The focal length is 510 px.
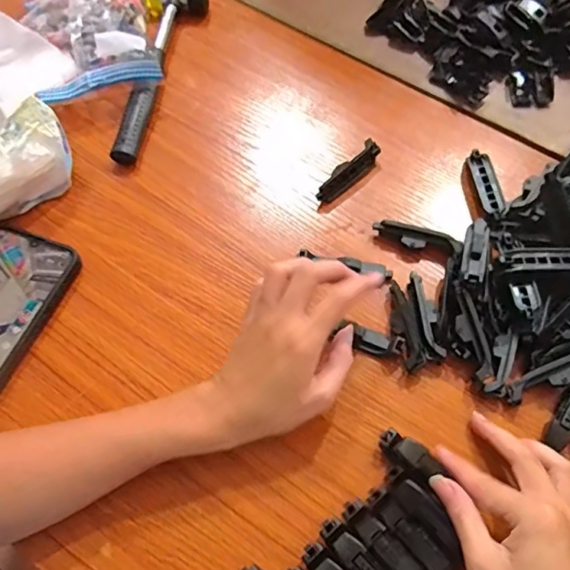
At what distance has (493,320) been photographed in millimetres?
366

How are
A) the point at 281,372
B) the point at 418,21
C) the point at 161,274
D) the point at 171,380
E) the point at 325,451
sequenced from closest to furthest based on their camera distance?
the point at 281,372 < the point at 325,451 < the point at 171,380 < the point at 161,274 < the point at 418,21

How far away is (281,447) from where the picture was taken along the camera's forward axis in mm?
353

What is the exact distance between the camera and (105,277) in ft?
1.425

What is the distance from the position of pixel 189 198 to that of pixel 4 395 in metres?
0.214

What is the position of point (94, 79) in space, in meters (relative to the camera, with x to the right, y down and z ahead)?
(-0.168, -0.181, 0.498)

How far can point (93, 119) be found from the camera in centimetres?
52.0

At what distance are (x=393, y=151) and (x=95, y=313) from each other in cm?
29.1

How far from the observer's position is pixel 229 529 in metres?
0.330

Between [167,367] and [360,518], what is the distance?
0.589 feet

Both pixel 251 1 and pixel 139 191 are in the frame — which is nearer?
pixel 139 191

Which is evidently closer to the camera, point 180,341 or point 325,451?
point 325,451

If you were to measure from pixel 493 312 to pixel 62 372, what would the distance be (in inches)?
12.81

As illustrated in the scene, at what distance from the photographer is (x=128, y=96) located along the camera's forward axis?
1.683 ft

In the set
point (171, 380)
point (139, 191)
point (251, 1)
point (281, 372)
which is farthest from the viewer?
point (251, 1)

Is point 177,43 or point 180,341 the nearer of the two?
point 180,341

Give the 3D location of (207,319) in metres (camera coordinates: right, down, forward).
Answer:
(-0.060, 0.029, 0.408)

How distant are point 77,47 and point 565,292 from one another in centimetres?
48.6

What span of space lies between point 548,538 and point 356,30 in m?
0.499

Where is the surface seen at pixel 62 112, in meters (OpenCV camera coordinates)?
(-0.205, -0.156, 0.517)

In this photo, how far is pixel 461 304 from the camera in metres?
0.363

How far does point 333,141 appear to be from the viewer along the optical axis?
48.1 centimetres

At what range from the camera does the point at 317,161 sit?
1.545 feet
